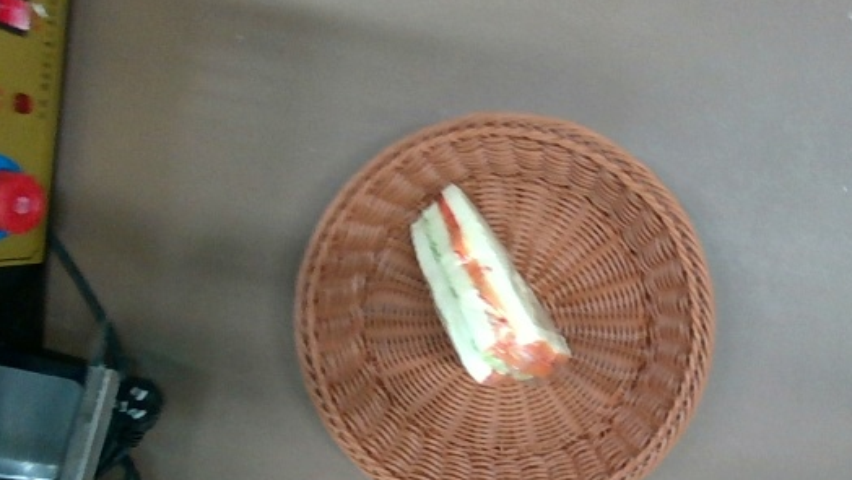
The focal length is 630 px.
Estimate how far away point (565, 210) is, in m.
0.466
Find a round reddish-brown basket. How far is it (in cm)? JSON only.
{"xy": [646, 402], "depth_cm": 47.5}
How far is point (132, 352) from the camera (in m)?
0.514
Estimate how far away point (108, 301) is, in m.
0.507
